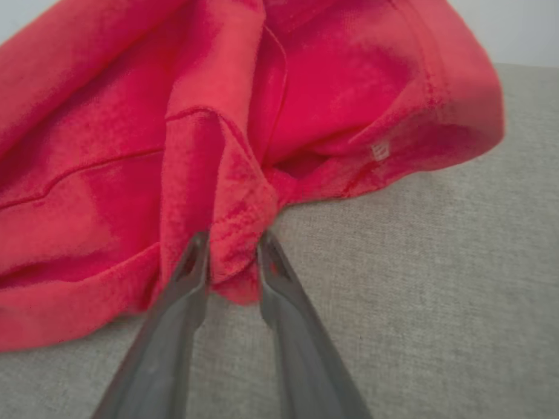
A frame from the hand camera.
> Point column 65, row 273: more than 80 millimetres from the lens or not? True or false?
True.
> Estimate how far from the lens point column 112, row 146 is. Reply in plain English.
Relative to the camera, point column 112, row 146 sits at a depth of 10.1 centimetres.
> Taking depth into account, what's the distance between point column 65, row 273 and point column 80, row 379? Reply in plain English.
In the real scene, point column 65, row 273 and point column 80, row 379 are separated by 4.2 centimetres, point to point.
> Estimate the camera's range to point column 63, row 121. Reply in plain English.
In this image, the depth of point column 63, row 121 is roughly 9.8 centimetres.
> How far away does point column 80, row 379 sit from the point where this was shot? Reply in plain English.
From the viewpoint of this photo, point column 80, row 379 is 10.0 centimetres away.
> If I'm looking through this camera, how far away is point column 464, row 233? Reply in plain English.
Relative to the camera, point column 464, row 233 sits at a depth of 13.4 centimetres.
